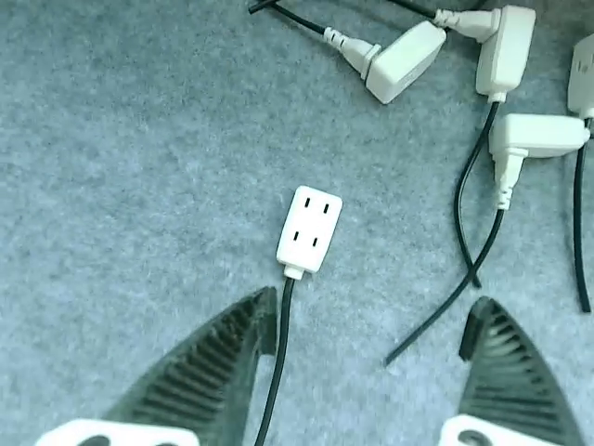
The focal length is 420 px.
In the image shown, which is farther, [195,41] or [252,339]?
[195,41]

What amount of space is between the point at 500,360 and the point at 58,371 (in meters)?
0.262

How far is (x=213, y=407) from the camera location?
85 mm

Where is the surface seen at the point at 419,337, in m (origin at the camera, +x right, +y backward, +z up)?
(0.071, -0.271, -0.074)

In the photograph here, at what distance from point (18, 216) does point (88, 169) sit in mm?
52

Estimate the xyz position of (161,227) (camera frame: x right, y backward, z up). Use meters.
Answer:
(-0.094, -0.268, -0.002)

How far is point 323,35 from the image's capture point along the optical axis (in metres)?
0.284

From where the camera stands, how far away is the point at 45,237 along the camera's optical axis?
26.4 centimetres

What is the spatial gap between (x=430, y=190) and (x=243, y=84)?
0.144m

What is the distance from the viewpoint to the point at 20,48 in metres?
0.275

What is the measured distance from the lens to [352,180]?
0.278 m

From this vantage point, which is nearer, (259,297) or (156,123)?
(259,297)

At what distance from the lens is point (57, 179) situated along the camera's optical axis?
0.268 m

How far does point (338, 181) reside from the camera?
0.278 meters

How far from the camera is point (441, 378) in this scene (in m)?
0.269

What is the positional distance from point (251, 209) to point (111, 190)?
9.0 centimetres

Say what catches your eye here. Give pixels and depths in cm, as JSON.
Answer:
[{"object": "white outlet socket", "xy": [311, 231], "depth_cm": 25.4}]
